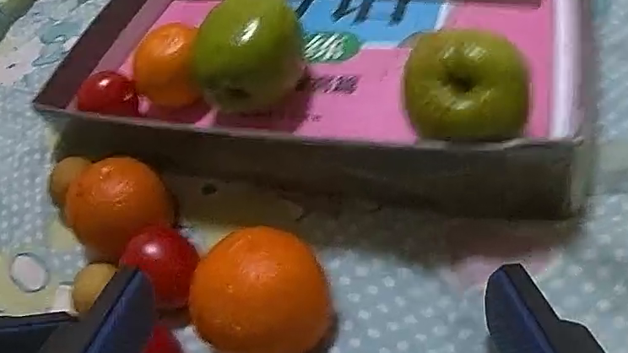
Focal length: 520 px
To get the grey cardboard tray at [523, 176] to the green apple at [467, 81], which way does it have to go in the frame: down or up?
Answer:
Up.
hey, in this photo is the grey cardboard tray at [523, 176] on the left or right side of the red fruit at [162, 252]?
Answer:
Right.
To bring the green apple to the red fruit at [162, 252], is the motion to the right or to the left in the image?
Answer:
Left.
From the red fruit at [162, 252], is the grey cardboard tray at [523, 176] down or up in the frame?
Answer:
Up.
Check this for me: is the green apple wider than 0.02 meters?
Answer:
Yep.
